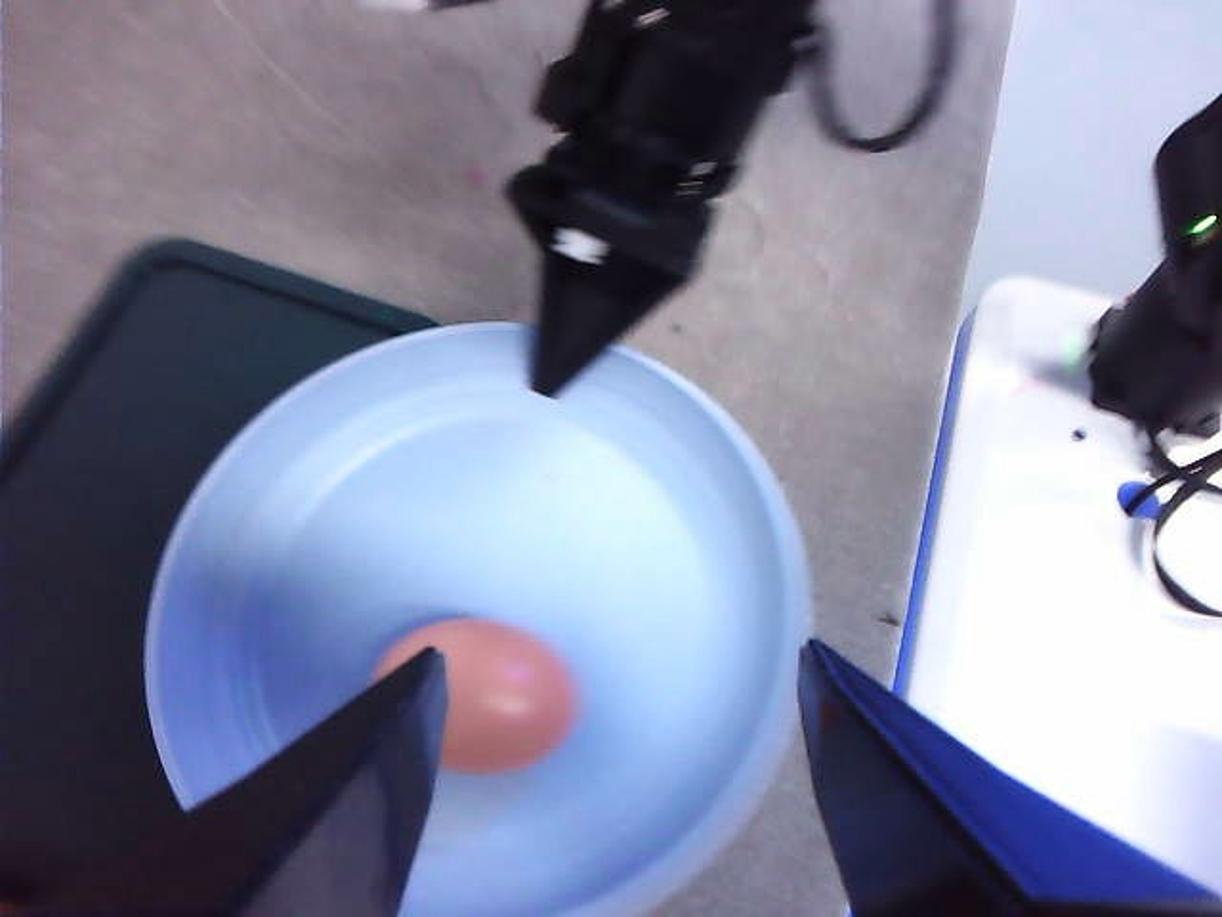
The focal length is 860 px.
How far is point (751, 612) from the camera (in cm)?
28.1
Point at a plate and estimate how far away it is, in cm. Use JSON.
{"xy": [632, 518], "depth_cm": 30.0}
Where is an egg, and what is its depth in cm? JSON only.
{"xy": [485, 692], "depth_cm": 25.9}
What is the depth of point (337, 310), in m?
0.406
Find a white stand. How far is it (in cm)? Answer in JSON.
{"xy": [1070, 633], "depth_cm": 36.0}
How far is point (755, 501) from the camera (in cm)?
28.3
